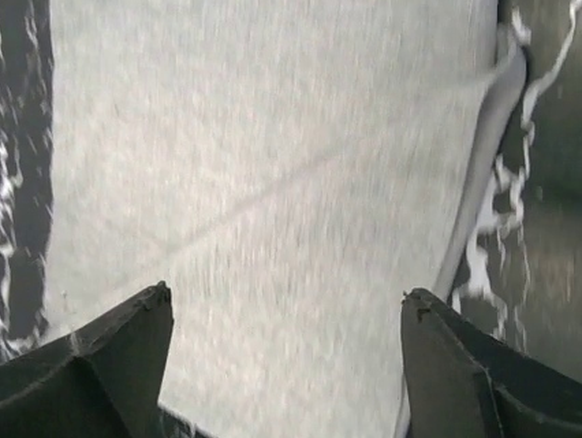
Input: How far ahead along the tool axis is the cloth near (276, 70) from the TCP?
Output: Roughly 152 mm
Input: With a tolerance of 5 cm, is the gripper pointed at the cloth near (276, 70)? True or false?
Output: True
